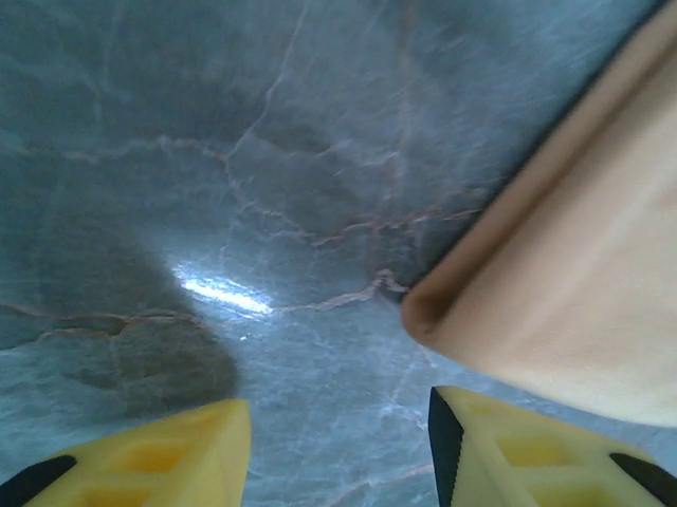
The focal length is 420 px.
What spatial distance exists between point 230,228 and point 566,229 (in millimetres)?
72

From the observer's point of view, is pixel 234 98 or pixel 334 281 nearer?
pixel 234 98

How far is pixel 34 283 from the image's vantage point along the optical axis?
0.066 m

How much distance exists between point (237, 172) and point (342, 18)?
0.029 m

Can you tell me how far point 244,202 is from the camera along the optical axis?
0.072 metres

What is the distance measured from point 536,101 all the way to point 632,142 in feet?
0.070

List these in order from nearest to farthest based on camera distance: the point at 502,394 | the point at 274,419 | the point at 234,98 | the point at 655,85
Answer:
the point at 234,98, the point at 655,85, the point at 274,419, the point at 502,394

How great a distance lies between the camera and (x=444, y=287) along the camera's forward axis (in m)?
0.101

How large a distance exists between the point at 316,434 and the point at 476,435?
0.064 m

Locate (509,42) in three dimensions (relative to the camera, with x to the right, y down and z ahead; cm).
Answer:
(3.2, -3.9, 7.6)

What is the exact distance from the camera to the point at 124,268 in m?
0.070

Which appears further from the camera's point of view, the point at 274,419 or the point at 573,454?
the point at 274,419

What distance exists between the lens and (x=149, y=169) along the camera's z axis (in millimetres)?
63

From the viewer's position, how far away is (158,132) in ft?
0.200

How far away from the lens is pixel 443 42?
0.232 ft

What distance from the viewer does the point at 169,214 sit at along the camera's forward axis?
6.8 cm

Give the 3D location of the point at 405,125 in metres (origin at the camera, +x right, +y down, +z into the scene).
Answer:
(0.013, -0.024, 0.076)

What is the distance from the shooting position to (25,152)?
0.183ft

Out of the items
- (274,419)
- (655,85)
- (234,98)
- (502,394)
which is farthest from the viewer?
(502,394)

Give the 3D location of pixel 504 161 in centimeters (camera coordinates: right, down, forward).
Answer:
(3.7, -2.1, 9.1)

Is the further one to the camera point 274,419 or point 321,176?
point 274,419

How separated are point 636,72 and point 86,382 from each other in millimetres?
128

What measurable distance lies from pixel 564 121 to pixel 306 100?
60 millimetres
